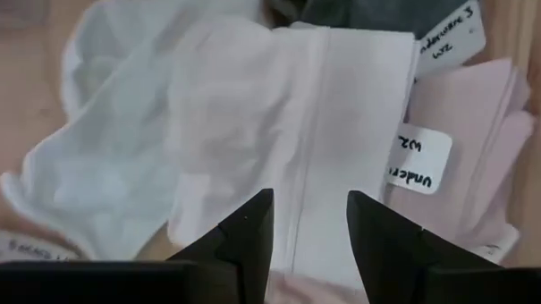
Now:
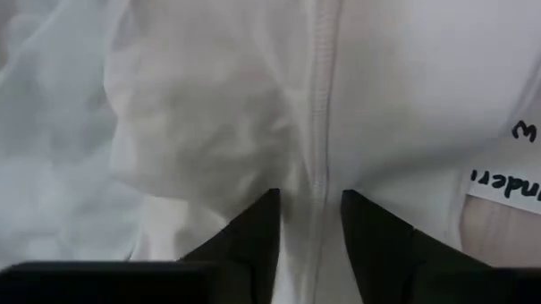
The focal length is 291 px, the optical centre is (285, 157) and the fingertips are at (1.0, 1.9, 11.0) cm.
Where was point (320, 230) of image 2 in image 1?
[299, 205]
